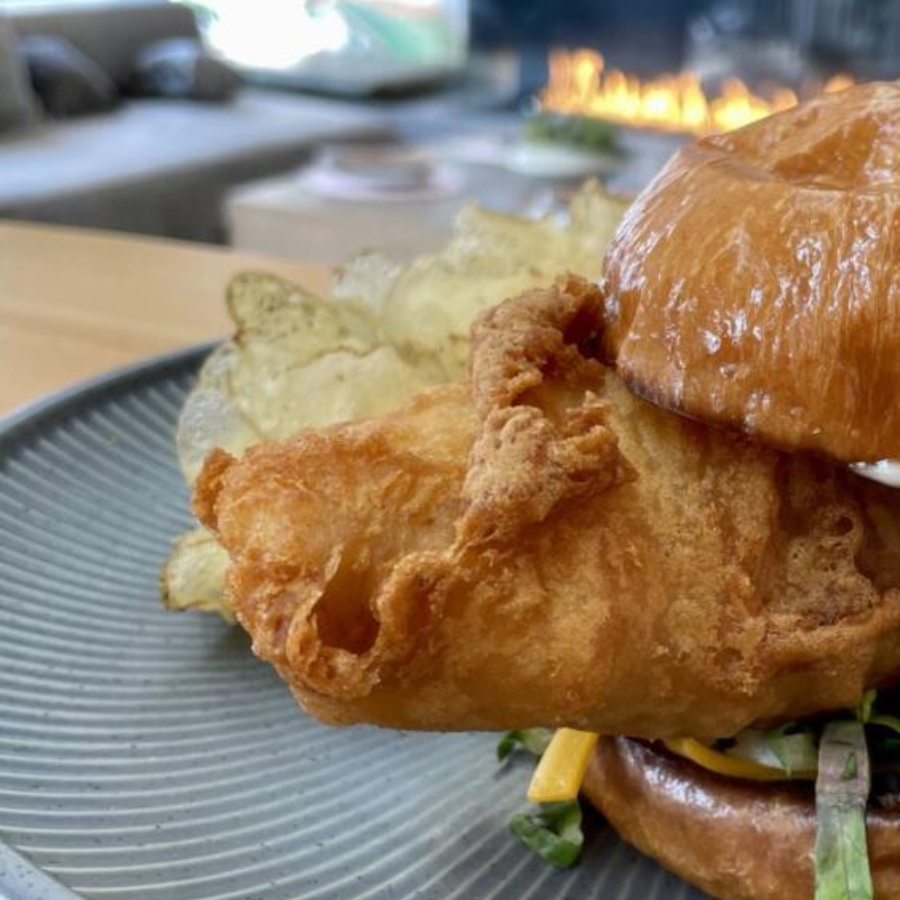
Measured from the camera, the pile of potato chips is 15 inches away.
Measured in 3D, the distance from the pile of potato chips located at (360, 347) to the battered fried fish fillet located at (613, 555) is 4 inches.
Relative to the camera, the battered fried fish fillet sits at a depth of 11 inches.
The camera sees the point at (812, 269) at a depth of 11 inches.
